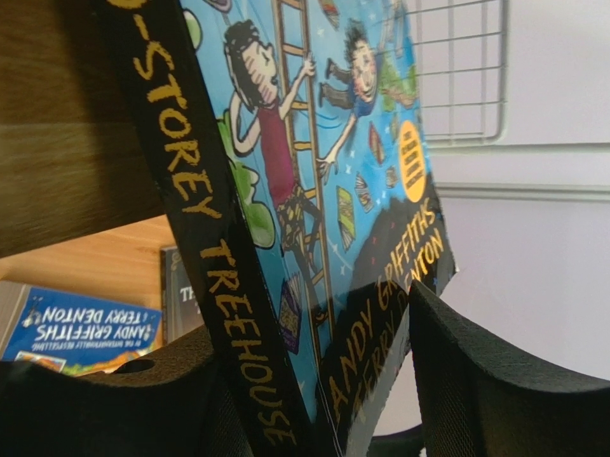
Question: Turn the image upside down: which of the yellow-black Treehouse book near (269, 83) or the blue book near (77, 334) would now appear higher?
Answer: the blue book

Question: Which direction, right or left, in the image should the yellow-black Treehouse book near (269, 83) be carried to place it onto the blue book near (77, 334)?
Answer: left

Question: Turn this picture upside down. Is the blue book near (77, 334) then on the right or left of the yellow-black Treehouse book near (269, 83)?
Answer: right

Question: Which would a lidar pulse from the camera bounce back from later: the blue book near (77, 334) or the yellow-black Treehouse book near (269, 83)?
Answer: the blue book

